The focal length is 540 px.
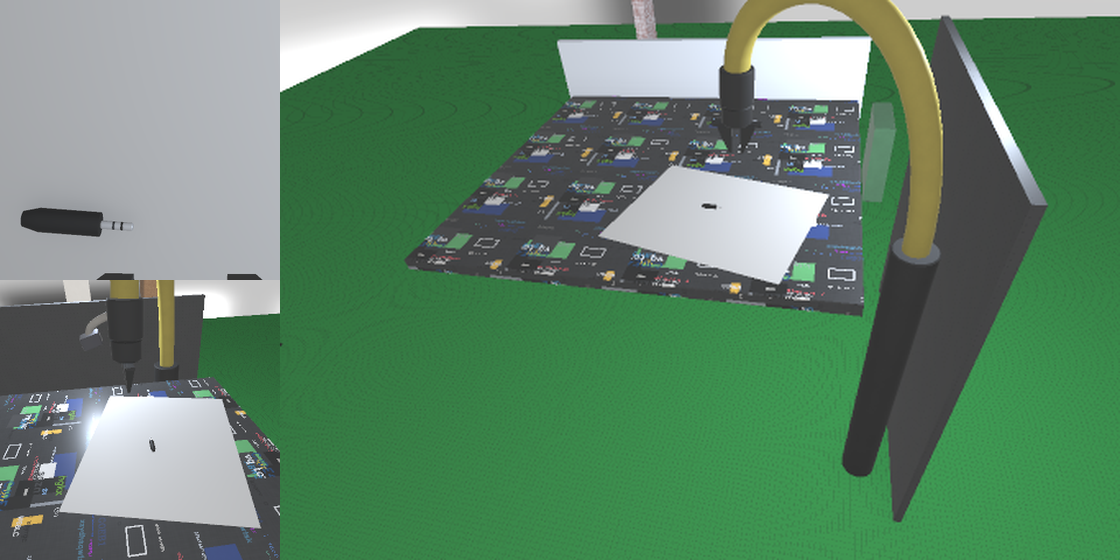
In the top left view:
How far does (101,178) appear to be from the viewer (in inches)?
9.21

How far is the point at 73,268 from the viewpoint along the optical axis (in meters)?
0.248

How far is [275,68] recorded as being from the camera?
21.0 centimetres

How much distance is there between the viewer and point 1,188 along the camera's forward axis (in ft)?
0.794

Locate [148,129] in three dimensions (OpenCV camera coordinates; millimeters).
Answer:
(4, -4, 225)

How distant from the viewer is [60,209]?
9.27 inches

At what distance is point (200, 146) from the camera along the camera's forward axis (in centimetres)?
22.4

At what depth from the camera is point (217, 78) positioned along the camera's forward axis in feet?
0.704

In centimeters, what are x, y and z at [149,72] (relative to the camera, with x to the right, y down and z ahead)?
(0.4, -2.7, 21.8)

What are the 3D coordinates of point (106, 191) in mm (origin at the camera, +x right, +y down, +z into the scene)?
(-14, 22, 235)

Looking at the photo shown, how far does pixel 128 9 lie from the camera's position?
0.213 metres

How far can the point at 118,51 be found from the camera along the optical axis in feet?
0.714
